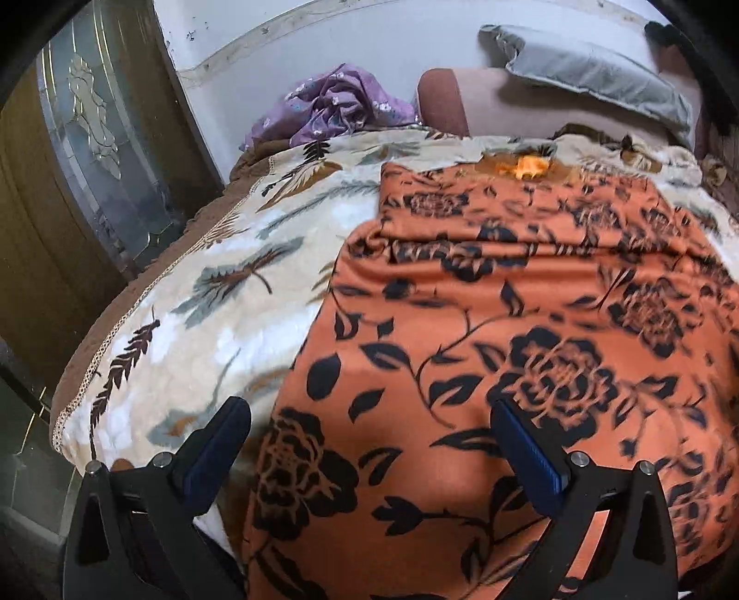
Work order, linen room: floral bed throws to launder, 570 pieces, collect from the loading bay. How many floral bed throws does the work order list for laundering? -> The work order lists 570 pieces.
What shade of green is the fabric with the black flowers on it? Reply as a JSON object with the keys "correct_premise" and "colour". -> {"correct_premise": false, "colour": "orange"}
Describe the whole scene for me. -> A bed or similar soft surface is covered with a cream blanket with a leaf design, and an orange fabric with black flowers is spread over it. At the back, against a pale wall, are a bunched purple cloth, a long cushion and a grey pillow. A brown door with decorated glass panels is on the left, and the two jaws of a gripper reach in from the bottom.
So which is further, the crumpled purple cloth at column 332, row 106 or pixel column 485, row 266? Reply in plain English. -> That would be the crumpled purple cloth at column 332, row 106.
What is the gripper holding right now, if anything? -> The gripper isn't holding anything; its jaws are open and empty.
